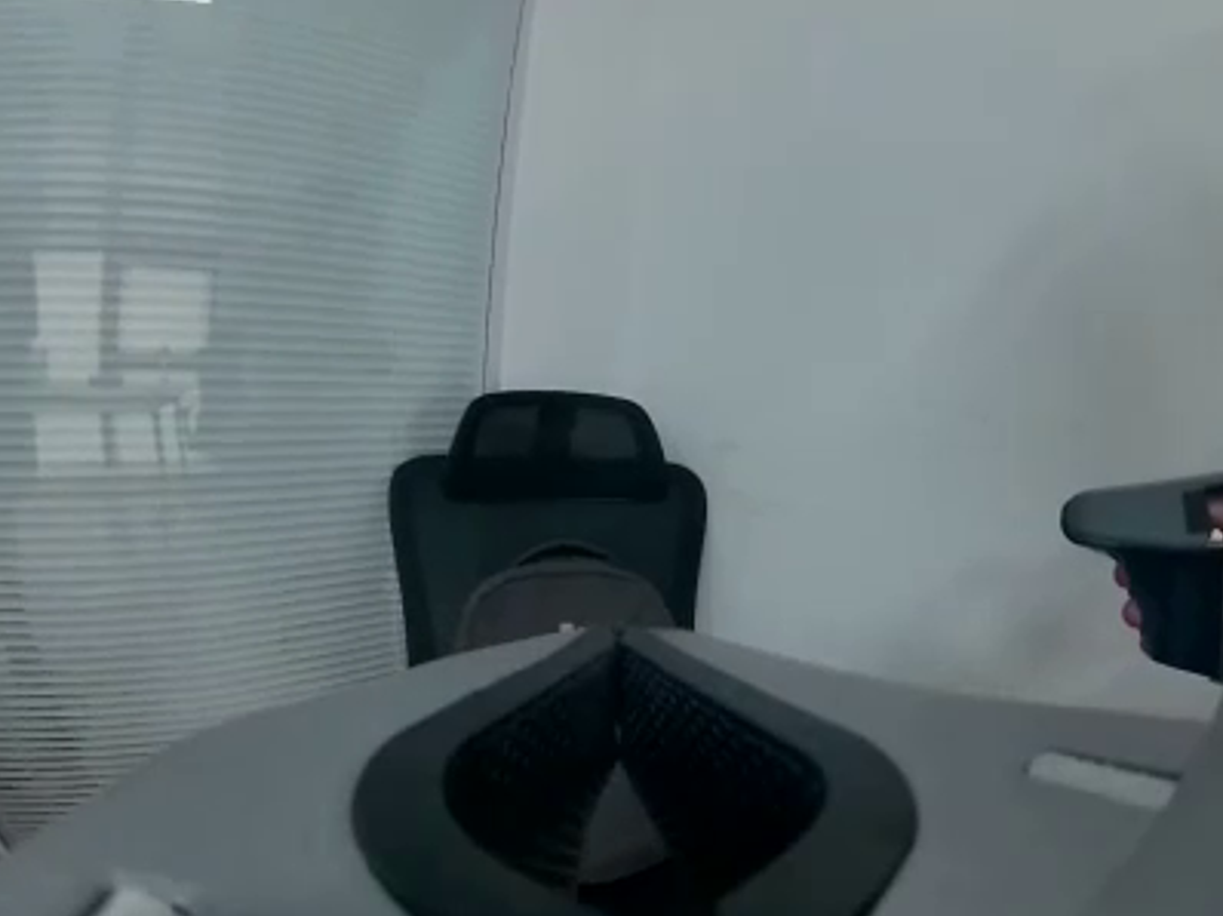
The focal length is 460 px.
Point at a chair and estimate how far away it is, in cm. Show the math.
Pixel: (545, 514)
Edge pixels: (391, 537), (705, 494)
Apparent size = sqrt((705 - 391)**2 + (537 - 494)**2) = 317 px
Real size ~ 53.4 cm
Depth = focal length * real size / apparent size = 460 * 53.4 / 317 = 77.5 cm
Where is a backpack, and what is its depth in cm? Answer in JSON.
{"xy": [563, 591], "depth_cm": 64.1}
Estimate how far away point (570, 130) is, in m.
0.824
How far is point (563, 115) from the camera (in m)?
0.811
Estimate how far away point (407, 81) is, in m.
0.651
